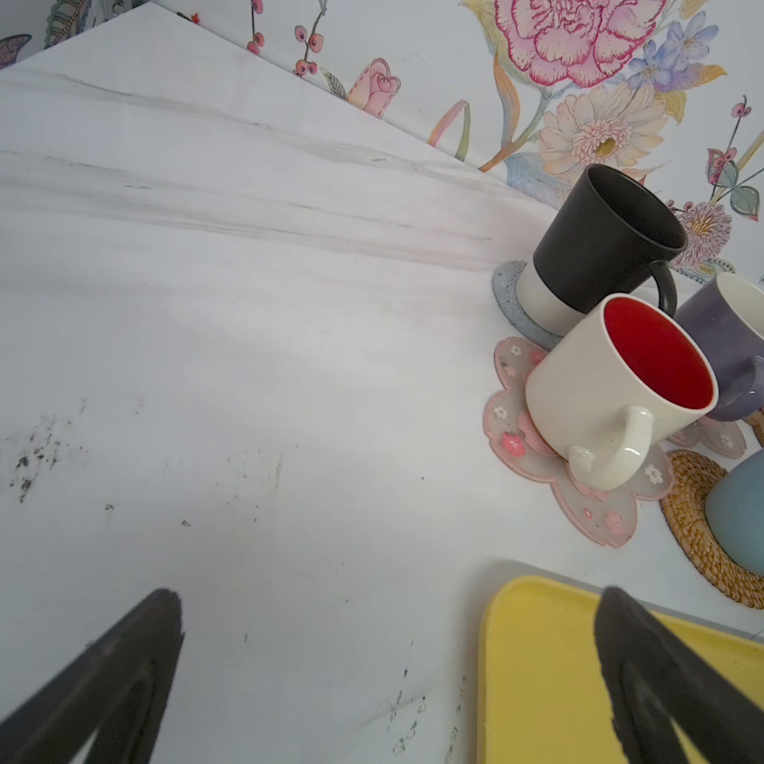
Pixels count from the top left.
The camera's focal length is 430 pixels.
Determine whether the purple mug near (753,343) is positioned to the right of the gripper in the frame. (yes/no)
Yes

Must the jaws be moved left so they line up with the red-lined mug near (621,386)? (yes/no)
No

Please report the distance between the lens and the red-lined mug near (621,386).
Approx. 9.4 inches

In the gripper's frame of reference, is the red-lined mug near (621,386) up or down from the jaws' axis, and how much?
Down: 1.1 inches

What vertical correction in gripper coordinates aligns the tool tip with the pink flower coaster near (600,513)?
Down: 4.6 inches

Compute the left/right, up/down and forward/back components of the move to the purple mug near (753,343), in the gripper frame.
Right: 10.7 inches, then down: 1.4 inches, then forward: 8.9 inches

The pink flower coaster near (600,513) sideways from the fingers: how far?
Right: 5.6 inches

